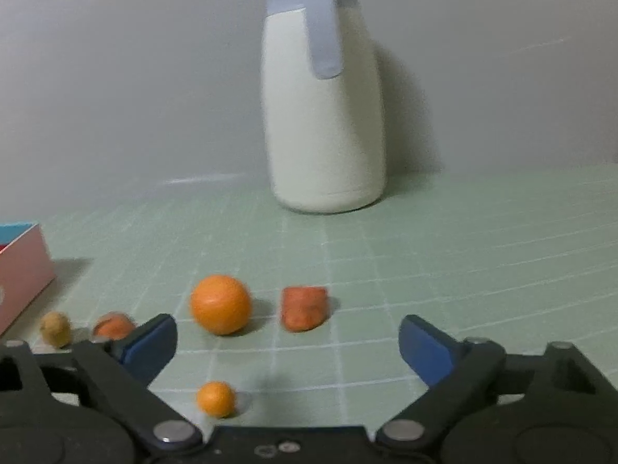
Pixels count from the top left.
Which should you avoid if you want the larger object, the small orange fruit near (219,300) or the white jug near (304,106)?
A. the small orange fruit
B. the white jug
A

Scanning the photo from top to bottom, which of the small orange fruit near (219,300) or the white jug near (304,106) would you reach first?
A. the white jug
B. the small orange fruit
A

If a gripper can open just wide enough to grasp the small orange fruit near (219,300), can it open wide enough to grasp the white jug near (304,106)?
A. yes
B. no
B

